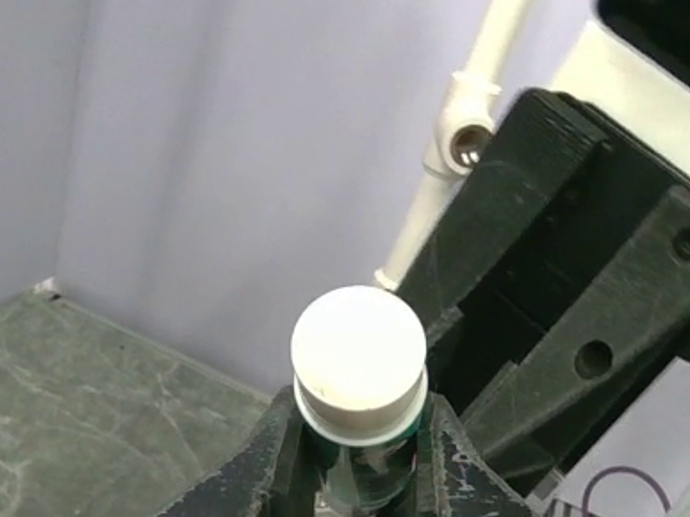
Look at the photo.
viewer distance to the point at (657, 241) = 17.1 centimeters
distance camera to the point at (154, 434) = 83.1 centimeters
the cap z distance from camera = 10.0 centimeters
